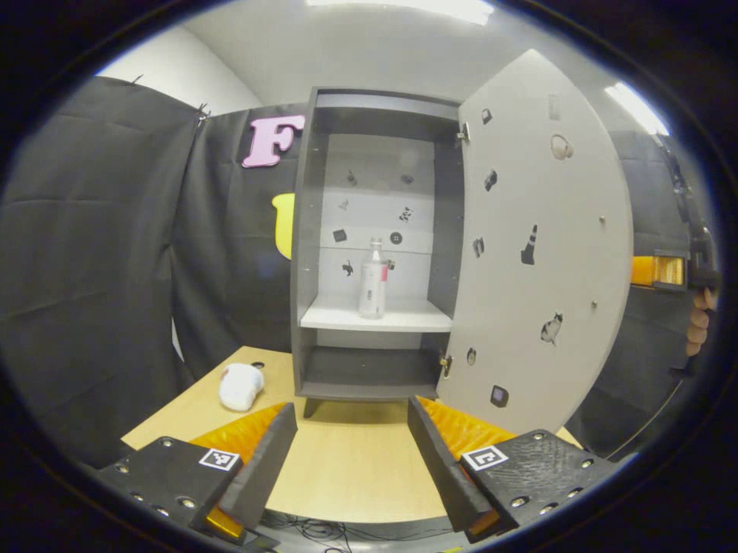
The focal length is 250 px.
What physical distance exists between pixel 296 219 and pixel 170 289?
34.47 inches

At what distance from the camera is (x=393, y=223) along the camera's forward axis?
2.592 ft

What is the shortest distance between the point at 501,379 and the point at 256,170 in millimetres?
1198

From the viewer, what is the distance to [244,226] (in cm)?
93.0

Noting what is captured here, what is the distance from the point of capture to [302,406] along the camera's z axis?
631mm

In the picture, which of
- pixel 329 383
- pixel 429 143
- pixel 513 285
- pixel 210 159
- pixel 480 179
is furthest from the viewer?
pixel 210 159

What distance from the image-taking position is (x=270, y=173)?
94.0cm

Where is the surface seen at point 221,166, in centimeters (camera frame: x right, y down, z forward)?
(-69.2, -60.8, 90.9)

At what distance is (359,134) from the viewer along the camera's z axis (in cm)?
72.8

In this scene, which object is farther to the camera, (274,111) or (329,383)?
(274,111)

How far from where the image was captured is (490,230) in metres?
0.41

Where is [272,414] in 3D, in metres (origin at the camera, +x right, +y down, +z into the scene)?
(-0.057, 0.096, 0.120)

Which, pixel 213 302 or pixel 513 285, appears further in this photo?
pixel 213 302

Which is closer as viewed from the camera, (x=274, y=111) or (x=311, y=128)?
(x=311, y=128)

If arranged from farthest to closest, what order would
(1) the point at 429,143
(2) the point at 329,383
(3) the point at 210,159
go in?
(3) the point at 210,159 → (1) the point at 429,143 → (2) the point at 329,383

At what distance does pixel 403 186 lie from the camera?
0.78 metres

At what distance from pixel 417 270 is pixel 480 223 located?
385mm

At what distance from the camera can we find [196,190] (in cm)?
88.3

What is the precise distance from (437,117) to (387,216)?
1.306 ft

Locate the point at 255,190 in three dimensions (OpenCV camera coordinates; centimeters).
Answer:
(-49.1, -43.6, 93.4)

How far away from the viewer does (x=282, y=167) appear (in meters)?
0.94

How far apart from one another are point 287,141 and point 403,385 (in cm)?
120.3

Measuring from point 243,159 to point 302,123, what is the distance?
1.149ft
